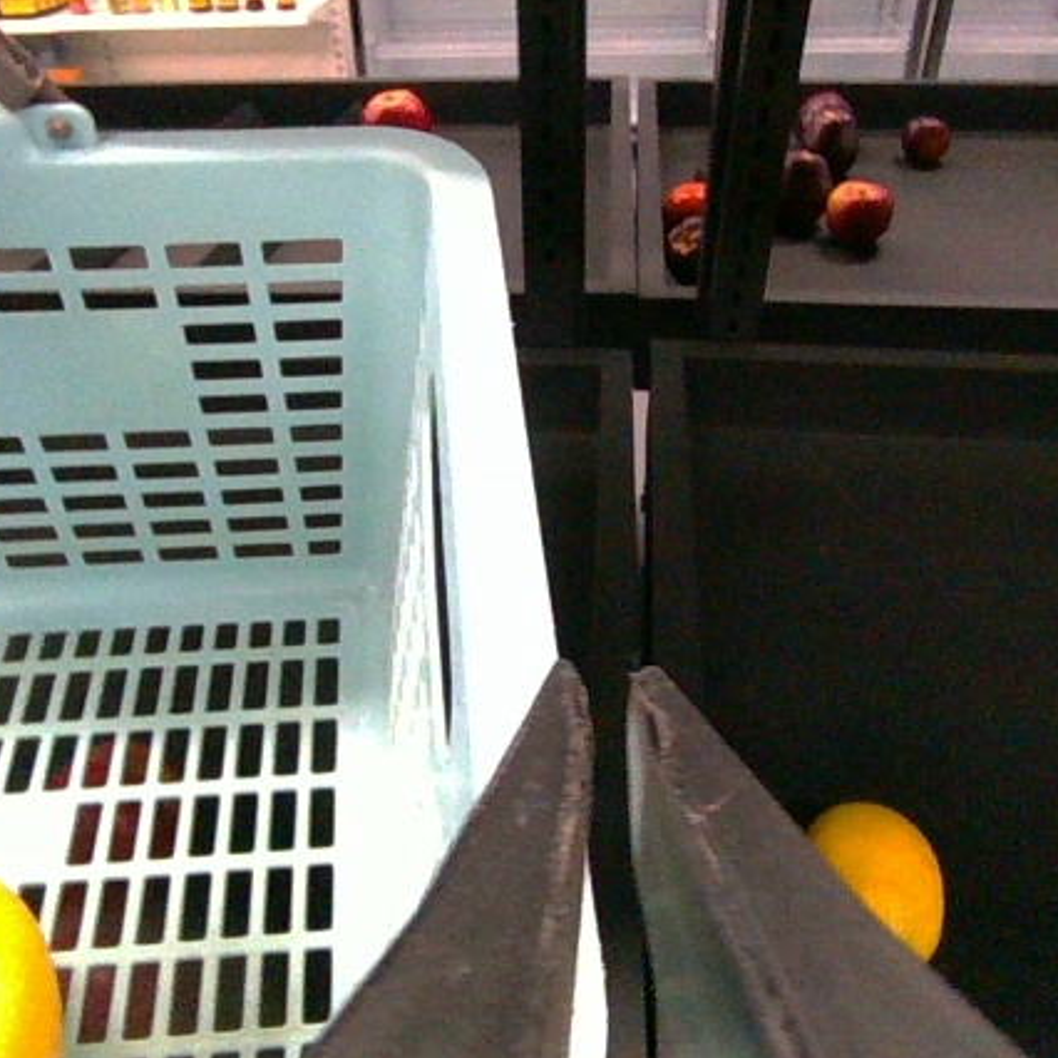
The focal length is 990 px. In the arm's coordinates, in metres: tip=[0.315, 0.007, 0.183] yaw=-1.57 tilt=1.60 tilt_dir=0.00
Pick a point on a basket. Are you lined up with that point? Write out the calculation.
Basket: at (470, 371)
Spot straight below the gripper: (600, 700)
Error right in the image: about -0.021 m
Error up in the image: about 0.139 m
Image right, in the arm's axes = (cos(yaw), sin(yaw)) = (cos(-1.57), sin(-1.57)) = (0.001, -1.000)
Image up, in the arm's axes = (-sin(yaw), cos(yaw)) = (1.000, 0.001)
Move = error right * image right + error up * image up = -0.021 * (0.001, -1.000) + 0.139 * (1.000, 0.001) = (0.139, 0.021) m
Goal = tip + move = (0.315, 0.007) + (0.139, 0.021) = (0.454, 0.028) m
Length of the move = sqrt(0.139^2 + 0.021^2) = 0.141 m
Lined up (within 0.02 m)? 0.141 >= 0.02, so no
